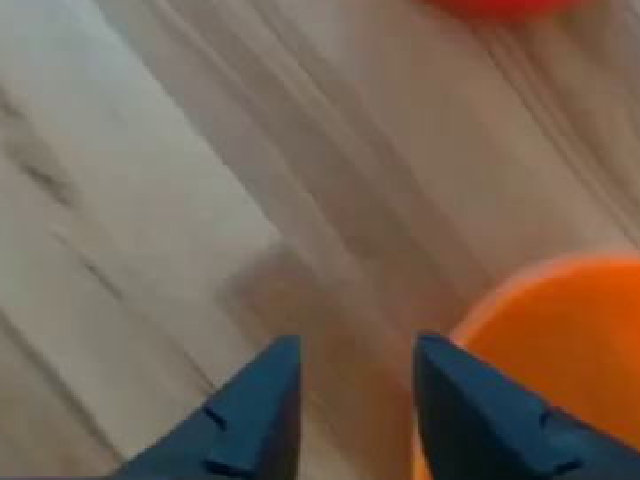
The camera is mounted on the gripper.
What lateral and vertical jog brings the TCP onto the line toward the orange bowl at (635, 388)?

Shift it 0.10 m to the right and 0.05 m down.

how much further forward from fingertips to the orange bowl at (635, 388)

Approximately 0.07 m.

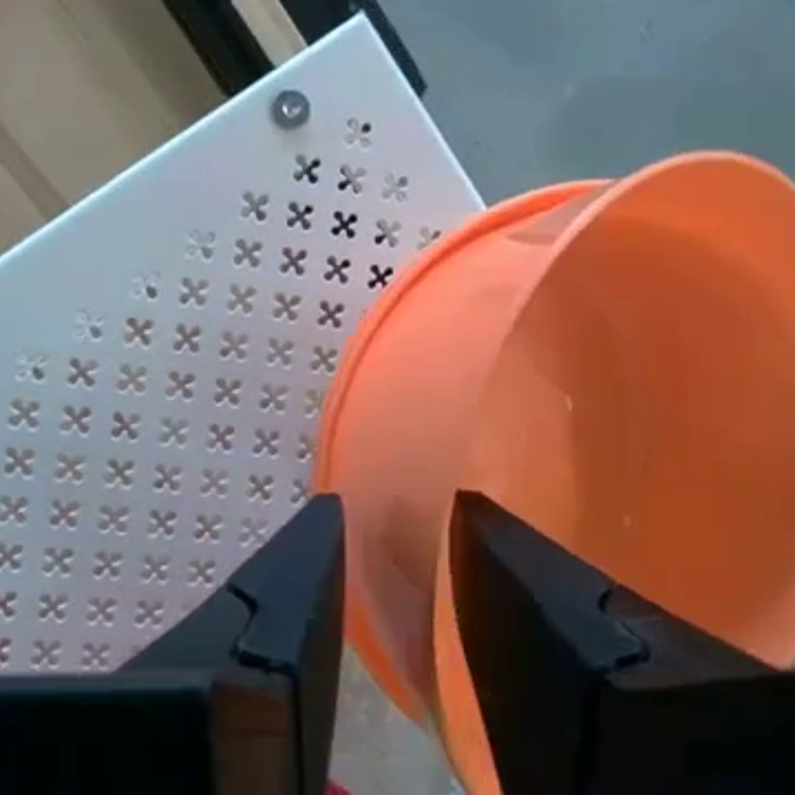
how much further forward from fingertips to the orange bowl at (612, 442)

Approximately 0.07 m.

